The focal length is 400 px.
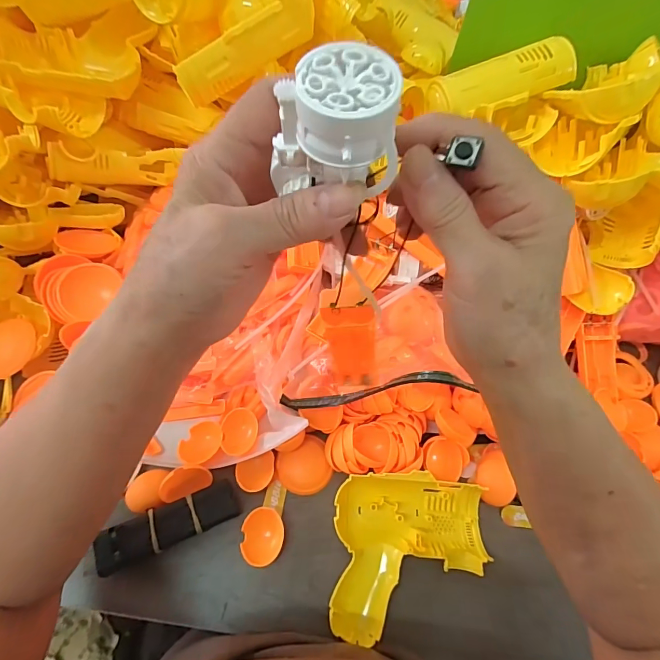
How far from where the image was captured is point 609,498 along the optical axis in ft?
0.625

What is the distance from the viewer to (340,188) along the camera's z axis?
0.150 metres

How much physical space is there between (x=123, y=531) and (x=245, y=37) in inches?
15.84

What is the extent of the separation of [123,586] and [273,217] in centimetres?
34.0

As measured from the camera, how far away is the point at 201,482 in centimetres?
34.9

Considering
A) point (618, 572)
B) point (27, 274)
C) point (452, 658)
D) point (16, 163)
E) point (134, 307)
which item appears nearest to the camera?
point (134, 307)

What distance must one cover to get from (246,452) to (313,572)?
4.50 inches

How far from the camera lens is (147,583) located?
32.7 cm

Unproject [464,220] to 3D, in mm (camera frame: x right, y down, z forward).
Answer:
(53, -43, 155)

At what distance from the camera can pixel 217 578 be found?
32.9 centimetres

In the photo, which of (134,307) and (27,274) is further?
(27,274)

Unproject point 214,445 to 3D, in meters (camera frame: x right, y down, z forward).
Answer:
(-0.107, 0.107, 0.368)

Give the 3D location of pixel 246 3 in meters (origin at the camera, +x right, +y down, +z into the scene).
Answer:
(-0.069, -0.267, 0.325)

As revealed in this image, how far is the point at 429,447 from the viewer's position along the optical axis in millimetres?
372

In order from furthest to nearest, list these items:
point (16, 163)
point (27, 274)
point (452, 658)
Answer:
1. point (16, 163)
2. point (27, 274)
3. point (452, 658)

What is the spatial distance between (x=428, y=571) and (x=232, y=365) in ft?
0.799

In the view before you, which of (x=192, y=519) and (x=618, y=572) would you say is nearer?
(x=618, y=572)

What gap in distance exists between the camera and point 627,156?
0.349m

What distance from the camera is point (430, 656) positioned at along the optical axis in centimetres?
30.4

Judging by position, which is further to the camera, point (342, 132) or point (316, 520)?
point (316, 520)

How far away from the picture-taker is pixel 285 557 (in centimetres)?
33.9

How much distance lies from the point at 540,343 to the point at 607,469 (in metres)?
0.079

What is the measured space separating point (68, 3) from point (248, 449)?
42.3cm
